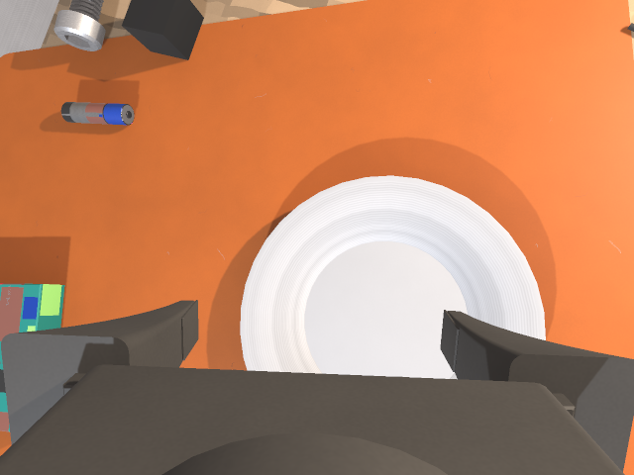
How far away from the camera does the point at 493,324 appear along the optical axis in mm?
245

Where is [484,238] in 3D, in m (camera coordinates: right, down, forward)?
(0.090, 0.001, 0.248)

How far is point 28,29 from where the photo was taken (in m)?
0.546

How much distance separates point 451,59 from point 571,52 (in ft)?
0.215

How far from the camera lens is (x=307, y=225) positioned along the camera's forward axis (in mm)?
274

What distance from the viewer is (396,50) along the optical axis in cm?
28.9

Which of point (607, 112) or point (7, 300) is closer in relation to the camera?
point (607, 112)

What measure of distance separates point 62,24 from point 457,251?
11.80 inches

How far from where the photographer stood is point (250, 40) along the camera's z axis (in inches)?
12.41

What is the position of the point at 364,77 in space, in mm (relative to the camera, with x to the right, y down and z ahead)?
(30, -101, 292)

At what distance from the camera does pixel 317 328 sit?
273 mm

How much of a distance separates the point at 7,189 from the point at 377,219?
28.0 centimetres

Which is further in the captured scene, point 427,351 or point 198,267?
point 198,267

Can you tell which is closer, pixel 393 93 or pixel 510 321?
pixel 510 321

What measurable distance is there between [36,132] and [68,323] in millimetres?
147

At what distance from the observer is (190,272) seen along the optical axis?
30.2 centimetres

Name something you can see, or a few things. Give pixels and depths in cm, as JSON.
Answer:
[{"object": "cube", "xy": [164, 26], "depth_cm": 29.4}, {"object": "battery", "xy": [97, 113], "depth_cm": 32.0}, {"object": "plate", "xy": [381, 281], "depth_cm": 26.8}]

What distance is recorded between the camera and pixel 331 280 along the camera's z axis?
0.903 ft
